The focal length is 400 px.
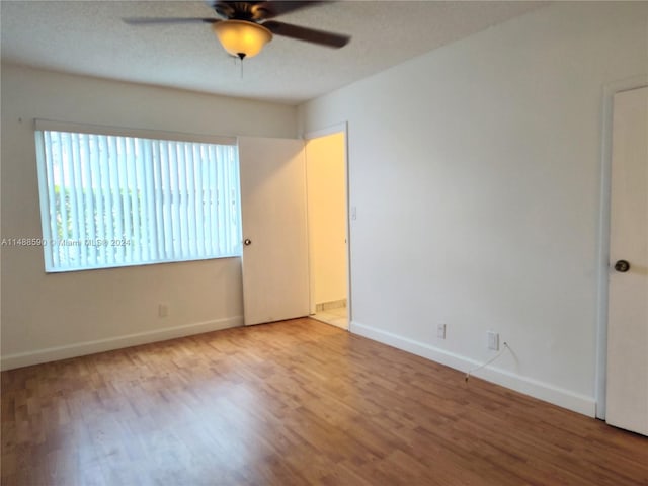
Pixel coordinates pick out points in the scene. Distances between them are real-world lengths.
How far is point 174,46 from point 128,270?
2110mm

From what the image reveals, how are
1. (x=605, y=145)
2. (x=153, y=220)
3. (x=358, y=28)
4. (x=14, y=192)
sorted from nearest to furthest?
(x=605, y=145) → (x=358, y=28) → (x=14, y=192) → (x=153, y=220)

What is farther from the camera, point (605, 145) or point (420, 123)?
point (420, 123)

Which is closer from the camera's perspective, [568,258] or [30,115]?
[568,258]

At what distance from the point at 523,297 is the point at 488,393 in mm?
707

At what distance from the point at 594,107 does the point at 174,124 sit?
3593mm

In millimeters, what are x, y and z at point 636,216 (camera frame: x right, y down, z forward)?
(1694, -146, 2162)

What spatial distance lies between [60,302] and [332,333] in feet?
8.42

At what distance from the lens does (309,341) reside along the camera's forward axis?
12.9 ft

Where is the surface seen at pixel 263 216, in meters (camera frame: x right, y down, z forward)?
(-0.68, -0.30, 4.52)

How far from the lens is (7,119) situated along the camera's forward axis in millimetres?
3305

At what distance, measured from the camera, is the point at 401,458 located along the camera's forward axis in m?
2.04

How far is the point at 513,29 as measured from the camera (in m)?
2.67

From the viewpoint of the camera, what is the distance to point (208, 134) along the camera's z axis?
427 cm

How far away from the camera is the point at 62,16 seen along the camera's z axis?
8.10ft

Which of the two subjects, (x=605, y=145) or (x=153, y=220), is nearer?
(x=605, y=145)

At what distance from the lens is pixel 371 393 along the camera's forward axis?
278 centimetres

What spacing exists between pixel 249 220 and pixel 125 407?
2286 millimetres

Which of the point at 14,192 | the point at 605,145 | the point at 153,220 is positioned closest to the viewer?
the point at 605,145

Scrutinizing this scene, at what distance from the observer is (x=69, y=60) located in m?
3.19

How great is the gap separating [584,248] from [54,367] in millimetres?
4141

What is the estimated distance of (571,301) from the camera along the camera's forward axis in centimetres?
248

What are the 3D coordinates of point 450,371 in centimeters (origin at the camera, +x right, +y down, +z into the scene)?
(100, 101, 315)
